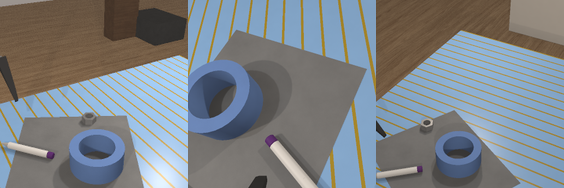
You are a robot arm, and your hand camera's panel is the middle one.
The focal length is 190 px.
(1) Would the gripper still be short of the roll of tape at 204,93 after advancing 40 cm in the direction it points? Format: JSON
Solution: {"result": false}
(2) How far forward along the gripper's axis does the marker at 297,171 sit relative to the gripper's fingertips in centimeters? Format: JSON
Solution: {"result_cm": 8.5}
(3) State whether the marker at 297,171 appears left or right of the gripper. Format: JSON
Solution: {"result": "left"}
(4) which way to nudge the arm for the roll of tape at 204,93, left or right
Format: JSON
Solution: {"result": "left"}
